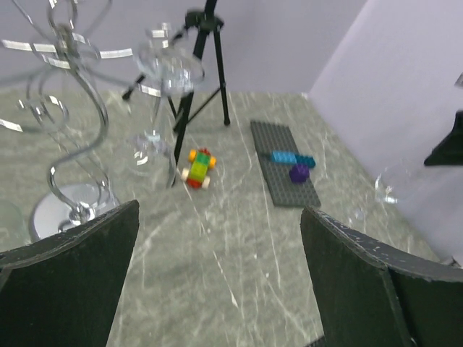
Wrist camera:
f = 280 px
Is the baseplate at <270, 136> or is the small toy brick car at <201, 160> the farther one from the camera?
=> The baseplate is deeper.
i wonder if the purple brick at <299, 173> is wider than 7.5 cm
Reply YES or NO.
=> NO
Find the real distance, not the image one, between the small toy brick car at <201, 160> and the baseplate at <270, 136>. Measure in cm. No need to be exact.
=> Roughly 27 cm in a straight line.
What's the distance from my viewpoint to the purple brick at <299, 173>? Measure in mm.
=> The purple brick at <299, 173> sits about 688 mm away.
